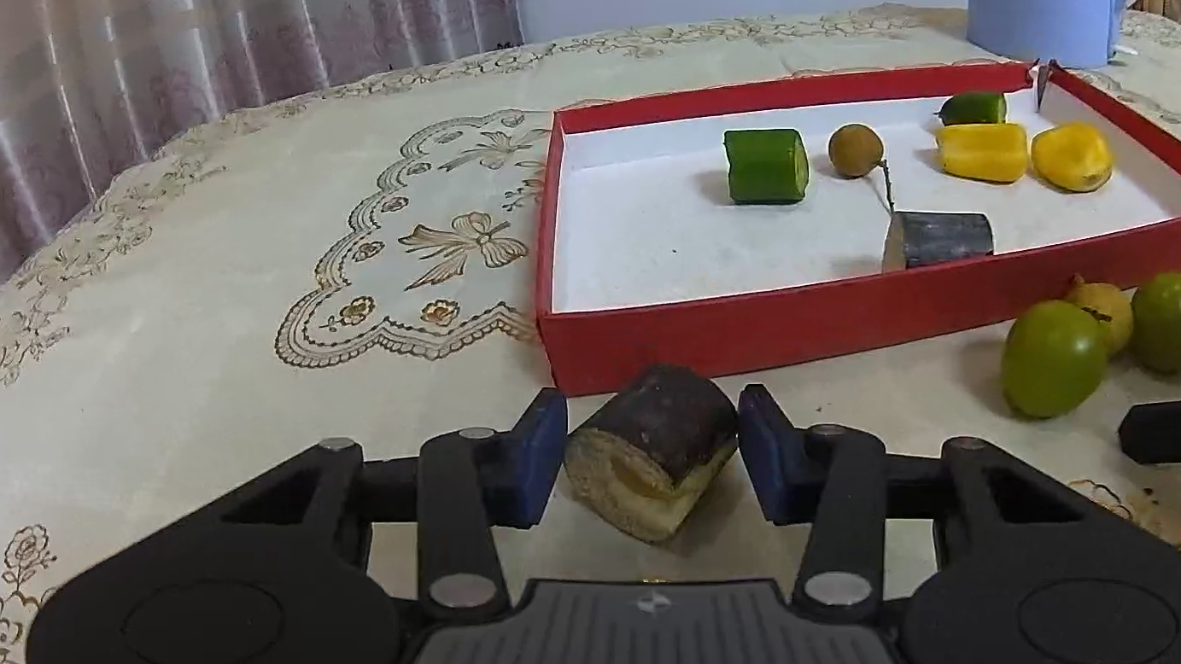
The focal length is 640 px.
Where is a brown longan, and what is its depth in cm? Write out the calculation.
Pixel: (856, 149)
Edge pixels: (842, 126), (868, 175)
Size in pixels = √((868 − 842)² + (175 − 126)²) = 55 px
Real size ≈ 2.7 cm
Depth = focal length × real size ÷ size in pixels = 640 × 2.7 ÷ 55 = 31.4 cm
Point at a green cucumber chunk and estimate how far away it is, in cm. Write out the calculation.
Pixel: (763, 166)
Edge pixels: (766, 129), (768, 205)
Size in pixels = √((768 − 766)² + (205 − 129)²) = 76 px
Real size ≈ 3.4 cm
Depth = focal length × real size ÷ size in pixels = 640 × 3.4 ÷ 76 = 28.6 cm
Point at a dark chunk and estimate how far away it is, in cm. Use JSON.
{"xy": [939, 237], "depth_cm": 19.6}
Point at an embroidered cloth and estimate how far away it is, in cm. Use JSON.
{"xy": [230, 279], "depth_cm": 29.6}
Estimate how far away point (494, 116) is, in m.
0.46
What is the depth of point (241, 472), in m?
0.18
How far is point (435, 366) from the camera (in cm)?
22.2
